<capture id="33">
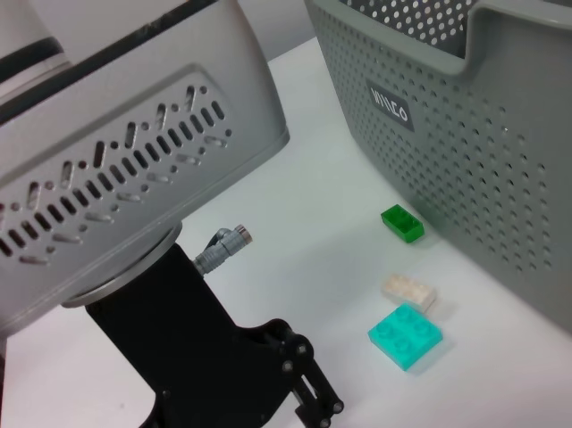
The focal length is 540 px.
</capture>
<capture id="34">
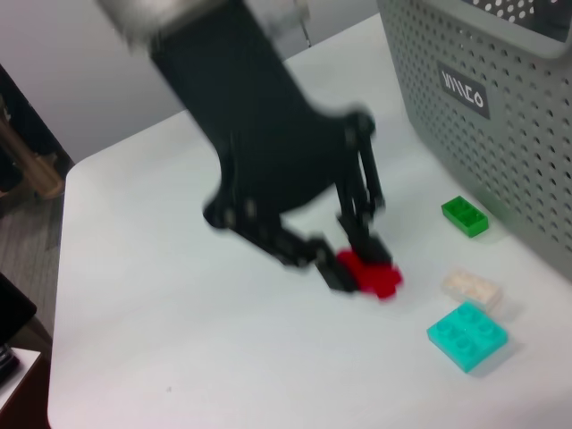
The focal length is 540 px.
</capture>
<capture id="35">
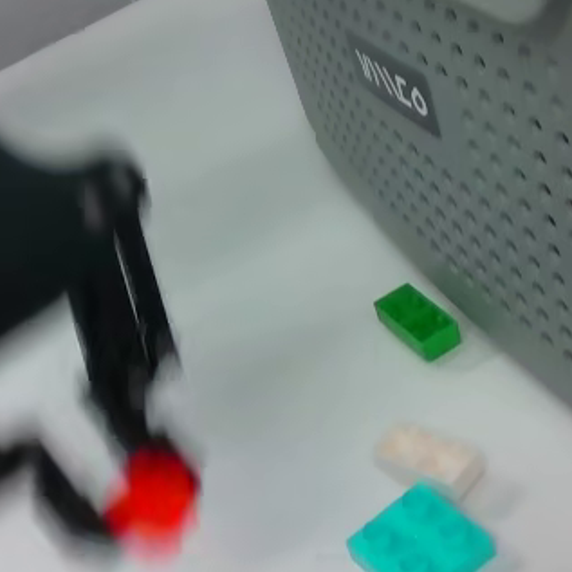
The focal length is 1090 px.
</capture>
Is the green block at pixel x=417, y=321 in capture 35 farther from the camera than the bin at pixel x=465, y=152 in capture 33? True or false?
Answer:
True
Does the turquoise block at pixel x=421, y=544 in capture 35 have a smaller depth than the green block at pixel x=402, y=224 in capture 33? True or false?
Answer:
True
